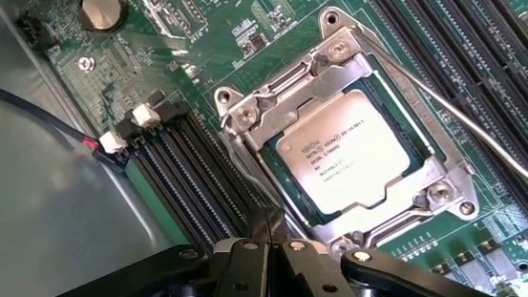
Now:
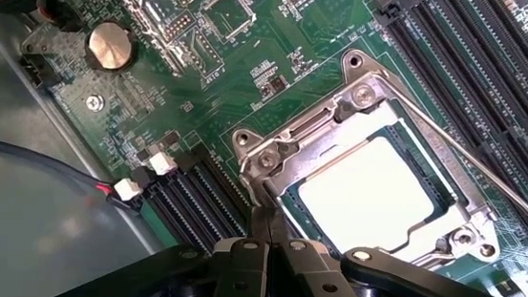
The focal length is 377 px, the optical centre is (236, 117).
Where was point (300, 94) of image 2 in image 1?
[279, 51]
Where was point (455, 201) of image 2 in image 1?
[432, 155]
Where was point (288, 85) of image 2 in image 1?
[268, 43]
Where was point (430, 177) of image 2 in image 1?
[407, 132]
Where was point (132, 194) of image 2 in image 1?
[116, 147]
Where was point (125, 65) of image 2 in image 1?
[115, 26]
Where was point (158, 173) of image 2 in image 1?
[141, 124]
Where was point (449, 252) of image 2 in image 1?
[427, 209]
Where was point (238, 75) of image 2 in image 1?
[220, 35]
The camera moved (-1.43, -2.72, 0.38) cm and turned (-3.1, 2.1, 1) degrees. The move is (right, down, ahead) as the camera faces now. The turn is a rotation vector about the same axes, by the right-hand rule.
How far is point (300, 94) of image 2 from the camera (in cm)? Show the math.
Same point in image 1: (279, 51)
Lens distortion: small
With the camera's turn undone = (279, 51) rotated by (3.1, -2.1, -1) degrees = (264, 29)
Disparity in y = 29 - 94 = -65 px
Pixels from centre = 29 - 117 = -88 px
Depth = (focal length * move down - pixels from centre * move ahead) / disparity = (377 * (-2.72) - (-88) * 0.38) / (-65) = (-1025.44 - (-33.44)) / (-65) = -992 / (-65) = 15.3 cm
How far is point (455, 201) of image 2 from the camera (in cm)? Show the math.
Same point in image 1: (432, 155)
Lens distortion: small
With the camera's turn undone = (432, 155) rotated by (3.1, -2.1, -1) degrees = (415, 131)
Disparity in y = 131 - 201 = -70 px
Pixels from centre = 131 - 117 = 14 px
Depth = (focal length * move down - pixels from centre * move ahead) / disparity = (377 * (-2.72) - 14 * 0.38) / (-70) = (-1025.44 - 5.32) / (-70) = -1030.76 / (-70) = 14.7 cm
